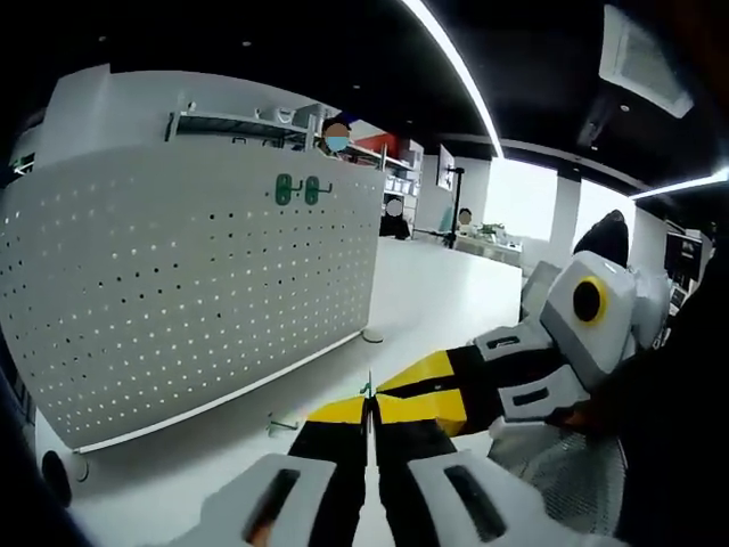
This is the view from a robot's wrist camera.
Input: Can you measure the spot at (x=281, y=383) to the smooth white table at (x=433, y=296)?
Output: It comes to 0.63 m.
Input: How far away from the viewer does the smooth white table at (x=433, y=296) sit?
Output: It's roughly 0.85 m from the lens.
Input: Any idea how far the spot at (x=497, y=276) is from the spot at (x=250, y=147)?
Output: Close to 1.38 m.
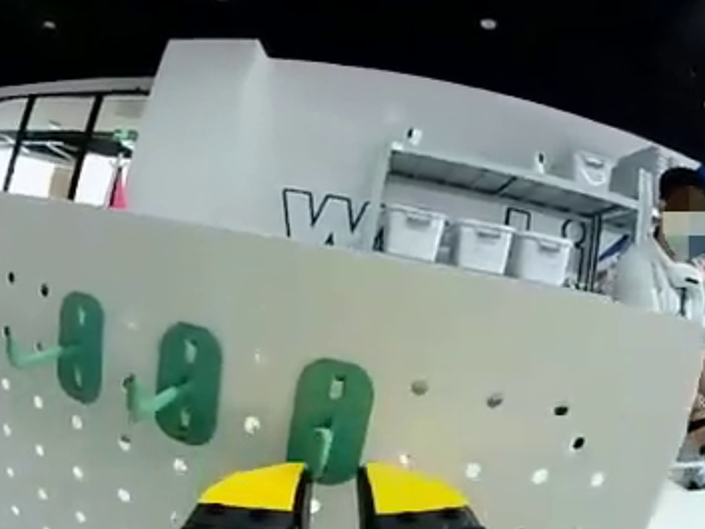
Input: Can you measure the spot at (x=192, y=64) to the spot at (x=568, y=446)?
Output: It comes to 3.07 m.
Input: How far away from the viewer does the spot at (x=404, y=156) sit?
Output: It's roughly 2.13 m from the lens.
Input: Any idea how far the spot at (x=388, y=160) is from the spot at (x=586, y=248)?
Output: Close to 1.56 m.
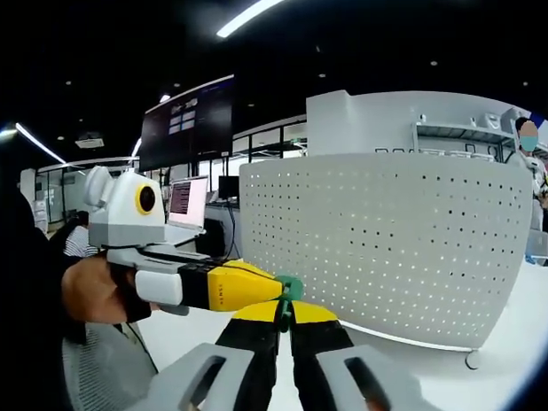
Input: Can you measure the spot at (x=421, y=102) to the small green hook assembly at (x=290, y=287)?
Output: It comes to 3.06 m.
Input: How far away from the viewer does the spot at (x=122, y=180) sit?
Output: It's roughly 0.12 m from the lens.
Input: Any idea how far the spot at (x=345, y=158) is from the spot at (x=122, y=180)?
Output: Close to 0.33 m.
